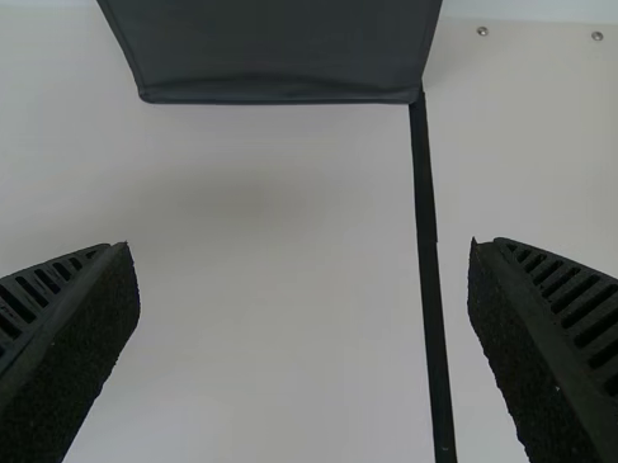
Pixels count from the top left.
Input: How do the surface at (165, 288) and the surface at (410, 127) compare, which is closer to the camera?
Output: The surface at (165, 288)
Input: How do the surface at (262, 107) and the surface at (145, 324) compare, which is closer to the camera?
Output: The surface at (145, 324)
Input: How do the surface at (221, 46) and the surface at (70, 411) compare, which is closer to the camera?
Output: The surface at (70, 411)
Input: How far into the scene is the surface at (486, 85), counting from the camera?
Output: Approx. 542 mm
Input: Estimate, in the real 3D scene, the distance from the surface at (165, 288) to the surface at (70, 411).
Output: Approx. 373 mm
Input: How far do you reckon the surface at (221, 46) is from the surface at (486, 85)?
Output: Approx. 291 mm
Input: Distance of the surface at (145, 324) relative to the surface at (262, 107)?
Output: Approx. 248 mm
